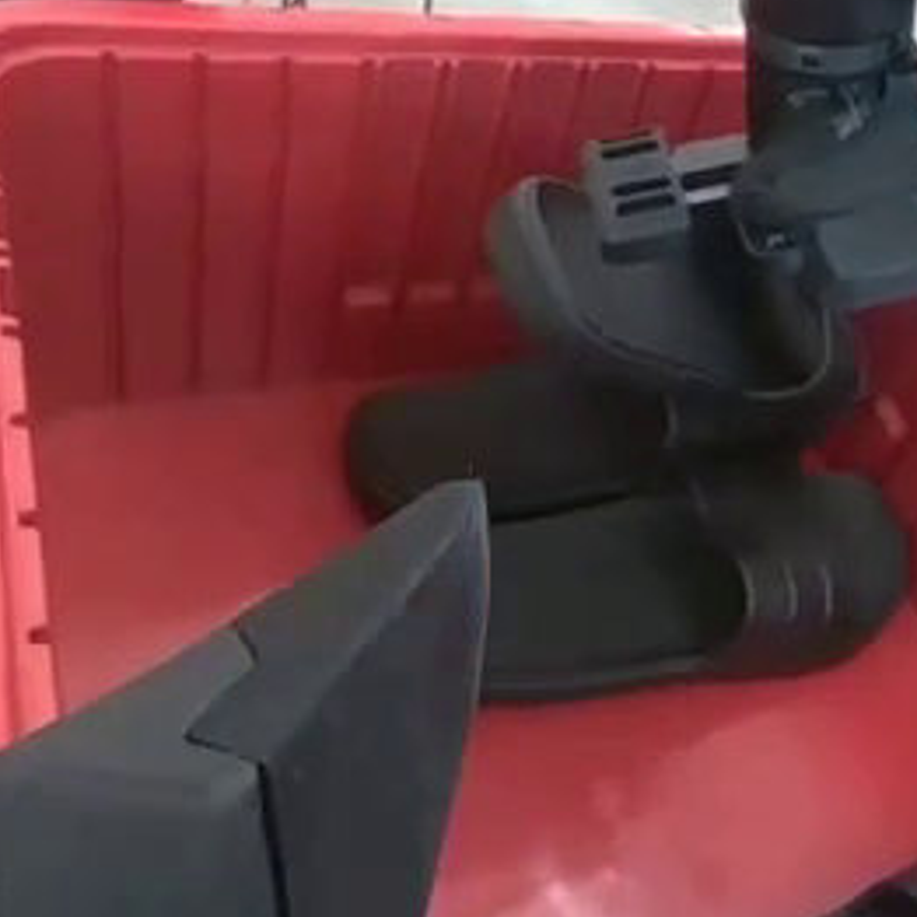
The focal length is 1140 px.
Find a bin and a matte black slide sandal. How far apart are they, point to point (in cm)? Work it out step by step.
Bin: pixel (204, 176), depth ≈ 45.2 cm
Matte black slide sandal: pixel (736, 579), depth ≈ 49.5 cm
Difference in the image plane ≈ 27.5 cm
Depth difference = 49.5 - 45.2 = 4.3 cm
Straight-line distance = √(difference in the image plane² + depth difference²) = √(27.5² + 4.3²) = 27.8 cm
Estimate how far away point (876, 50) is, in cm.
36.7
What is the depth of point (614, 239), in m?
0.408
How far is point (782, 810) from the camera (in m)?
0.482
